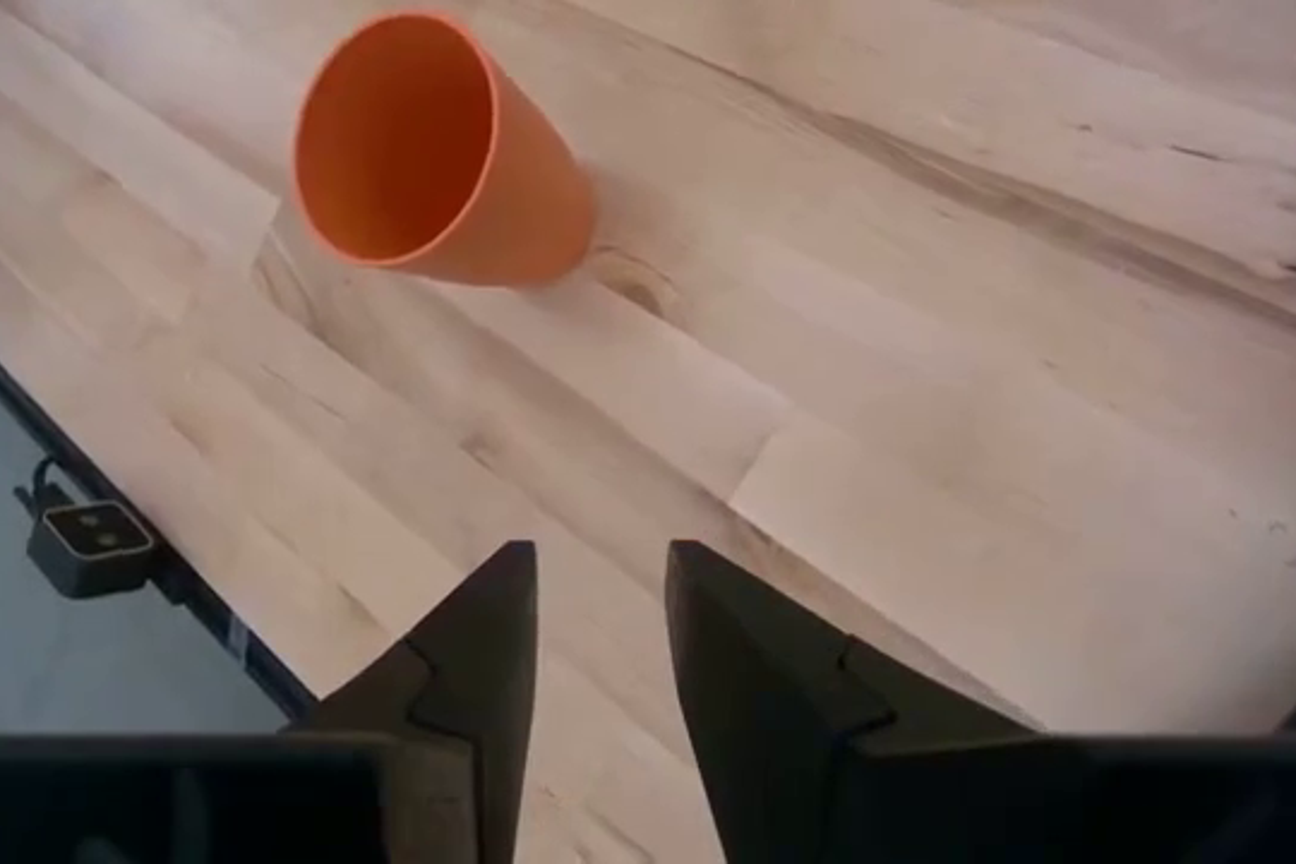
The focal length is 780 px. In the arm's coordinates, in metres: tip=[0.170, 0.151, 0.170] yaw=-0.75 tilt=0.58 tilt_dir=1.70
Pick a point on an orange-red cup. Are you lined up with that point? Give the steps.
Orange-red cup: at (445, 193)
Spot straight below the gripper: (801, 489)
Gap right in the image ≈ -0.135 m
Gap up in the image ≈ 0.117 m
Image right, in the arm's axes = (cos(yaw), sin(yaw)) = (cos(-0.75), sin(-0.75)) = (0.732, -0.682)
Image up, in the arm's axes = (-sin(yaw), cos(yaw)) = (0.682, 0.732)
Move = gap right × image right + gap up × image up = -0.135 × (0.732, -0.682) + 0.117 × (0.682, 0.732) = (-0.019, 0.178) m
Goal = tip + move = (0.170, 0.151) + (-0.019, 0.178) = (0.151, 0.329) m
Length of the move = √((-0.019)² + 0.178²) = 0.179 m
Lined up (within 0.02 m)? 0.179 ≥ 0.02, so no
